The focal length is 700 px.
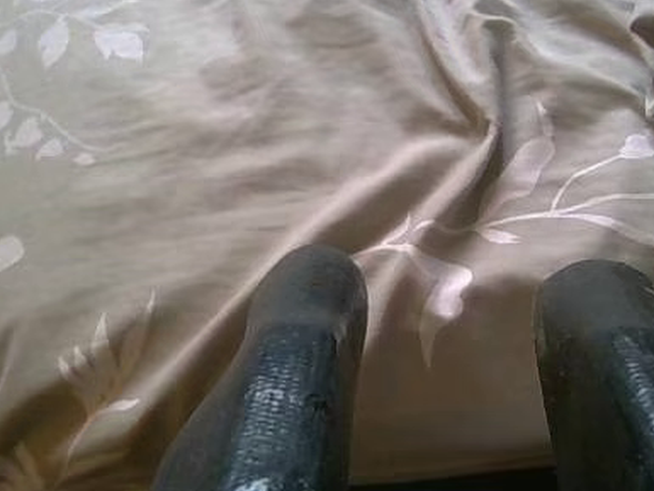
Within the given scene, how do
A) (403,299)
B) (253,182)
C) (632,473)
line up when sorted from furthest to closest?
(253,182) → (403,299) → (632,473)

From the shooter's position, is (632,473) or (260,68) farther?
(260,68)

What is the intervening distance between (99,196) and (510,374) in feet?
0.732

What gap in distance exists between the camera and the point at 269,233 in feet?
1.062

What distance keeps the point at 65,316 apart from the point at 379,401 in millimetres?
156

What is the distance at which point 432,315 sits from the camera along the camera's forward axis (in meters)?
0.291

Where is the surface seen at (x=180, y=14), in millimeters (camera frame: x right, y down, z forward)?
(-83, -133, 397)

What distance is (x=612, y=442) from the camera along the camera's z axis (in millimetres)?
65

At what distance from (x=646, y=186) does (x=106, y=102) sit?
28.4 cm

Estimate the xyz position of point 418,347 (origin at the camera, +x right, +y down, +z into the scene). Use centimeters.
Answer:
(4.1, 4.5, 29.6)

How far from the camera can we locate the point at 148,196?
348mm

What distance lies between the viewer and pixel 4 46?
417 mm

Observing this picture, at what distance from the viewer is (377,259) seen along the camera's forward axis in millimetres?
304

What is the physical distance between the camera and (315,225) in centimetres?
31.7

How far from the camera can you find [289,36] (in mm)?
369

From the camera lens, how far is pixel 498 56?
0.331 meters

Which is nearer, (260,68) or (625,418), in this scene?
(625,418)

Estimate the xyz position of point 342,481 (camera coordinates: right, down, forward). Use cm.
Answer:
(0.2, 2.4, 6.9)

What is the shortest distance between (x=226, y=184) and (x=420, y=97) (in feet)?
0.349

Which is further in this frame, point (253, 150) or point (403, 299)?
point (253, 150)

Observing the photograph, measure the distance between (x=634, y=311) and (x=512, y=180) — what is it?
242mm

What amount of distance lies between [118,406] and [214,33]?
20.6cm

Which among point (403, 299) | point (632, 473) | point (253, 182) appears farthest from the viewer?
point (253, 182)
